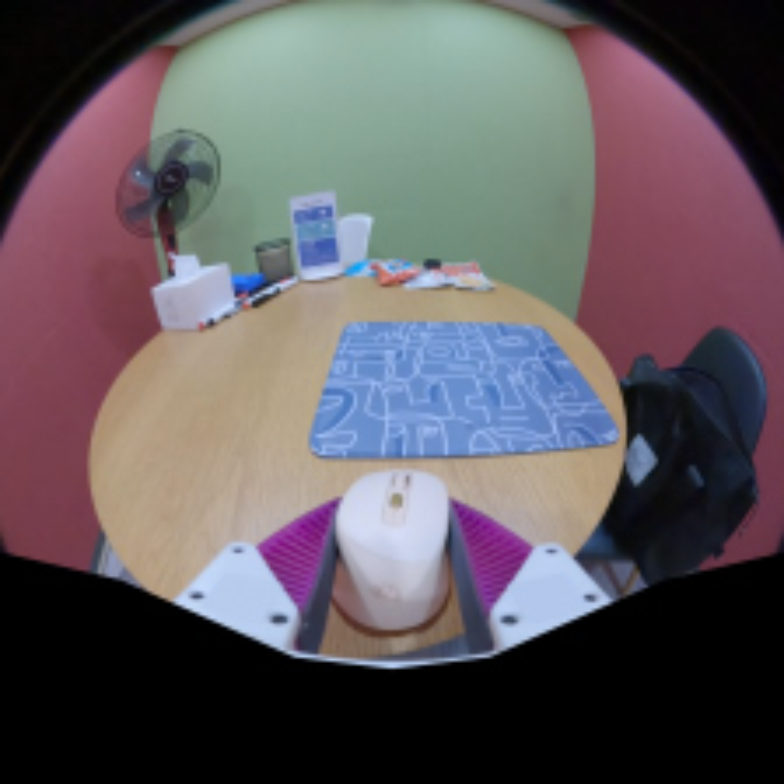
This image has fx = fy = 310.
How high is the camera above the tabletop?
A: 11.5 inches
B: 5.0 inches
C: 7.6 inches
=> C
